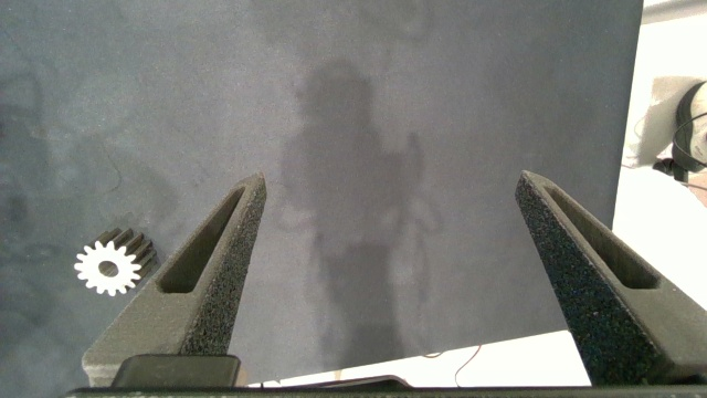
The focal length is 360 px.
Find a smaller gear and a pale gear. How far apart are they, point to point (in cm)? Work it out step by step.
Smaller gear: pixel (116, 261), depth ≈ 29.1 cm
Pale gear: pixel (114, 283), depth ≈ 29.7 cm
Difference across the image ≈ 2.0 cm
Depth difference = 29.7 - 29.1 = 0.6 cm
Total distance = √(difference across the image² + depth difference²) = √(2.0² + 0.6²) = 2.1 cm
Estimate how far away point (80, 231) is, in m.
0.31
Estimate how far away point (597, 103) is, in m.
0.32
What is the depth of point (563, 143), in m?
0.33
